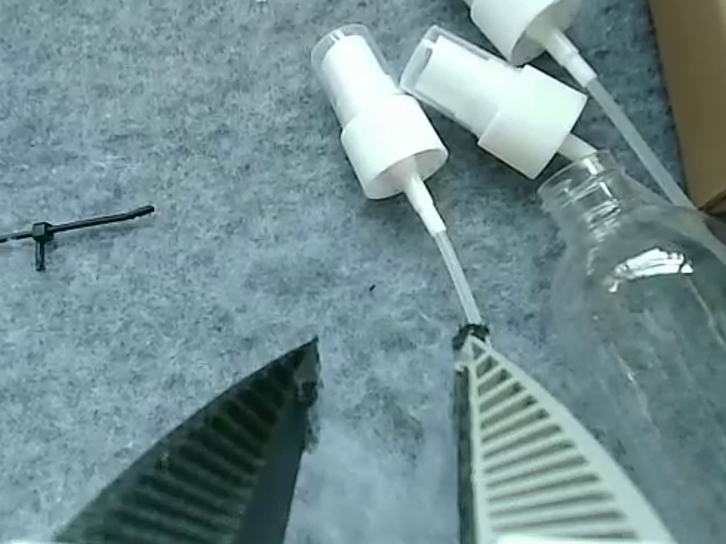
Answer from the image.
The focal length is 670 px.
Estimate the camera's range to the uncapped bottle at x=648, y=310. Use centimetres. 14 centimetres.
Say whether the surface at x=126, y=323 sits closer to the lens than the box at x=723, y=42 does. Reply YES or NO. NO.
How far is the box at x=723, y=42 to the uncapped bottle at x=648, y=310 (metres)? 0.05 metres.
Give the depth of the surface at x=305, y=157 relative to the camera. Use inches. 7 inches.
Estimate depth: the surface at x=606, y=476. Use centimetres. 10 centimetres.
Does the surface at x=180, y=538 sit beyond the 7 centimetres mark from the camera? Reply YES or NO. YES.
